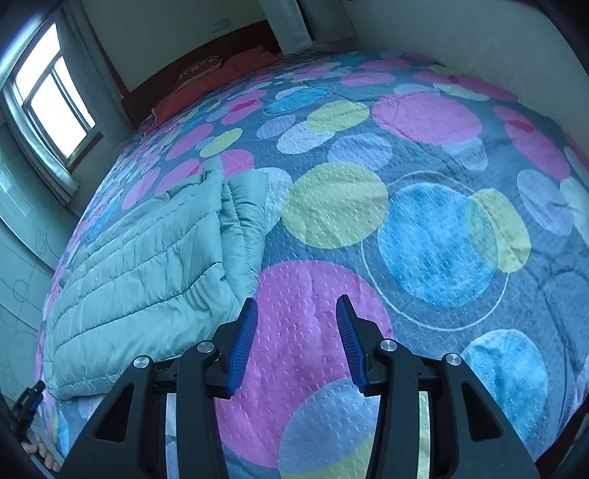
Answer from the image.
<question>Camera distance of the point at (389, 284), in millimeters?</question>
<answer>Approximately 148 mm.</answer>
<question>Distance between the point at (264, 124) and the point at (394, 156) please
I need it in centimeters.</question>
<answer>Approximately 26.3 cm.</answer>
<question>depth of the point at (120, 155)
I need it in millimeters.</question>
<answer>Approximately 1026 mm.</answer>
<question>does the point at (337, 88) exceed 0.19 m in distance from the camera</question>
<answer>Yes.</answer>
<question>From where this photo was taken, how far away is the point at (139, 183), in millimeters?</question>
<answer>Approximately 459 mm.</answer>
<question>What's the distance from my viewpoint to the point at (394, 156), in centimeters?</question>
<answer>Approximately 21.1 cm.</answer>
